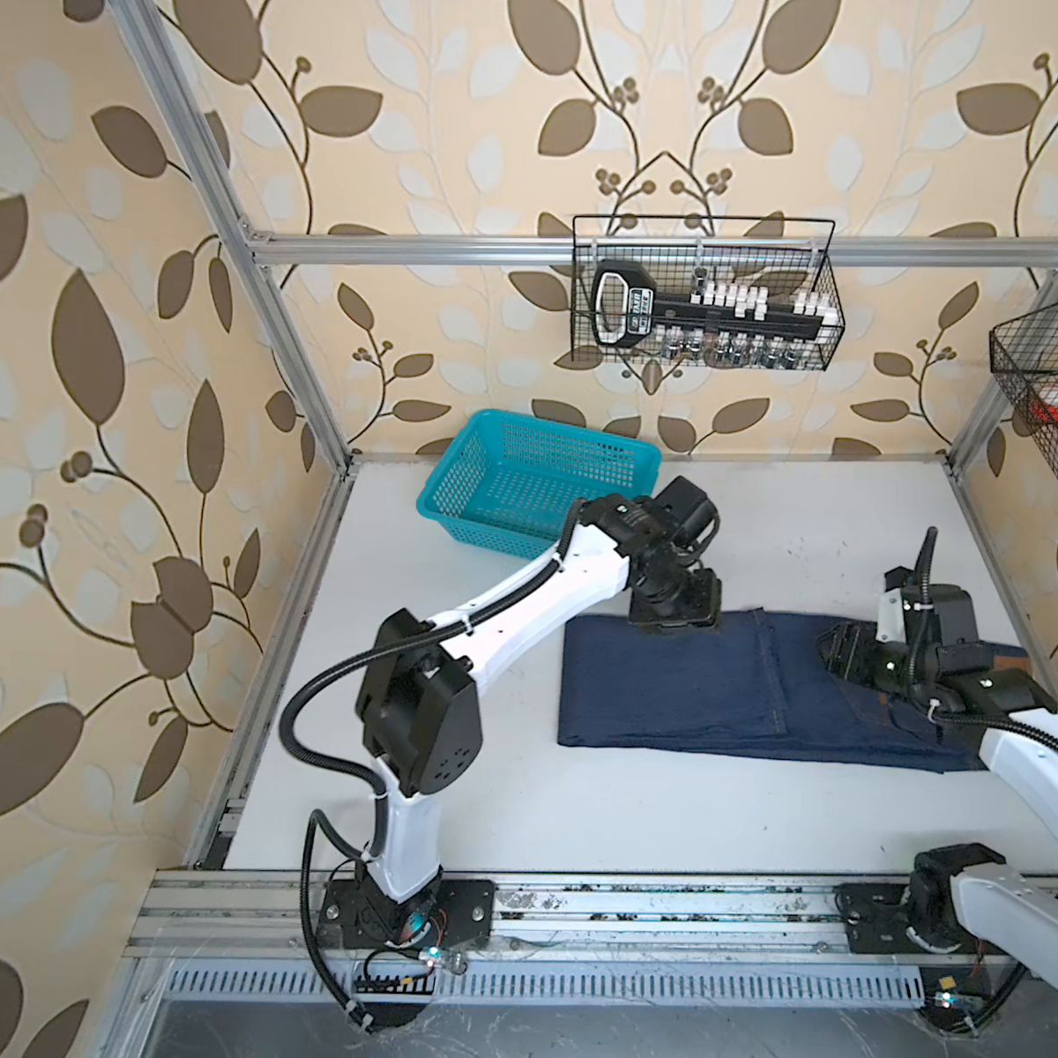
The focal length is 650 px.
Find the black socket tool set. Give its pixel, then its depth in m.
(705, 321), 0.860 m
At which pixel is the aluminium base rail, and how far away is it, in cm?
(204, 941), 73.9 cm
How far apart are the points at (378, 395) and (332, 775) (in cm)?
80.3
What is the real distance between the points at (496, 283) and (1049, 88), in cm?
75.5
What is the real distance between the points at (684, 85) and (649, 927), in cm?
100.4
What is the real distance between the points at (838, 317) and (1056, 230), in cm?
37.9
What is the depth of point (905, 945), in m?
0.734
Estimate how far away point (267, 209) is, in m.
0.914
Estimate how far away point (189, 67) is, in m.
0.779
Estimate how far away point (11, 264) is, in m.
0.597
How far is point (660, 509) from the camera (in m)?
0.667
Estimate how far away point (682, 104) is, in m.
0.805
